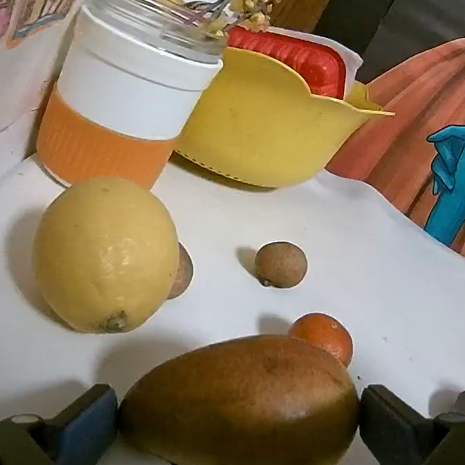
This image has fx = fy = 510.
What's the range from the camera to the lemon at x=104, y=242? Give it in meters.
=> Approximately 0.167 m.
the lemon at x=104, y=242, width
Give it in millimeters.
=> Approximately 52 mm.
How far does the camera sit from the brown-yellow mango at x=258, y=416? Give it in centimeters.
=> Approximately 13.3 cm.
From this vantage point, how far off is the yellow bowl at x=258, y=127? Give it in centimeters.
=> Approximately 32.8 cm.
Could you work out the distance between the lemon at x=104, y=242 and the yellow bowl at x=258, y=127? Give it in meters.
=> Approximately 0.191 m.
